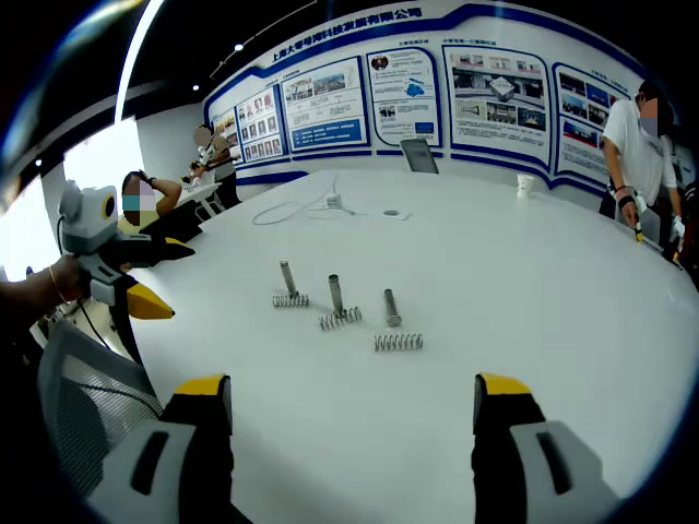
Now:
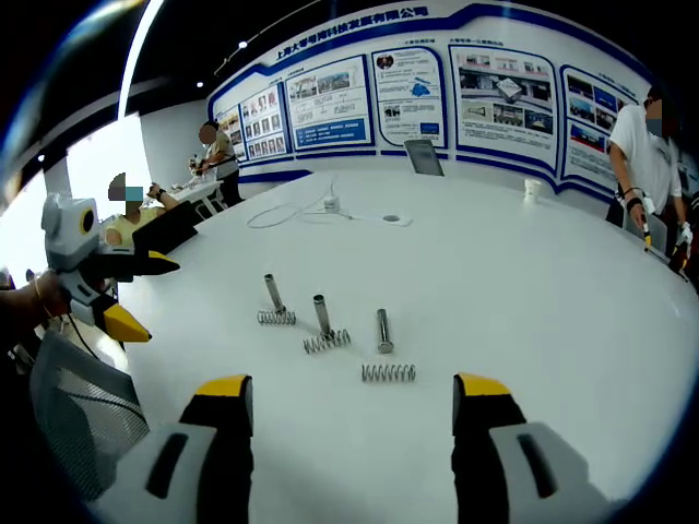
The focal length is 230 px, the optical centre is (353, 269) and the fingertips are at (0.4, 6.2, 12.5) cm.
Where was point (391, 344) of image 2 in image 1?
[399, 317]
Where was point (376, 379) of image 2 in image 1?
[387, 348]
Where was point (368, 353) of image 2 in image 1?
[378, 327]
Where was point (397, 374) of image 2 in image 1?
[406, 343]
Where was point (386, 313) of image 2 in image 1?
[392, 292]
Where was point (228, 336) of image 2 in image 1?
[244, 319]
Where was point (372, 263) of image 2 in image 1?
[377, 252]
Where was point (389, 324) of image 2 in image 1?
[396, 302]
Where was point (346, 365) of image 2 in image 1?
[359, 337]
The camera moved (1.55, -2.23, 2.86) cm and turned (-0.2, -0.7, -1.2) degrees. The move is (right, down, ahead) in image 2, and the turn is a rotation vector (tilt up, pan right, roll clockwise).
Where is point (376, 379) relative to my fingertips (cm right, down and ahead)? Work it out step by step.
Match in image 1: (387, 348)
Lens distortion: too large to triangulate
Depth by eye ≈ 20.5 cm
Right of the camera ≈ 2.2 cm
Down from the camera ≈ 10.7 cm
From the fingertips = (right, down, depth) - fingertips = (2.2, 10.7, 20.5) - (0.4, 6.2, 12.5) = (1.8, 4.5, 8.0) cm
Is that point where the fingertips would close? no
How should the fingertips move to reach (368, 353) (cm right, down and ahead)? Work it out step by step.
Match in image 1: (378, 327)
Lens distortion: too large to triangulate
Depth by eye ≈ 23.3 cm
Right of the camera ≈ 1.6 cm
Down from the camera ≈ 8.9 cm
From the fingertips = (right, down, depth) - fingertips = (1.6, 8.9, 23.3) - (0.4, 6.2, 12.5) = (1.2, 2.7, 10.8) cm
Is that point where the fingertips would close? no
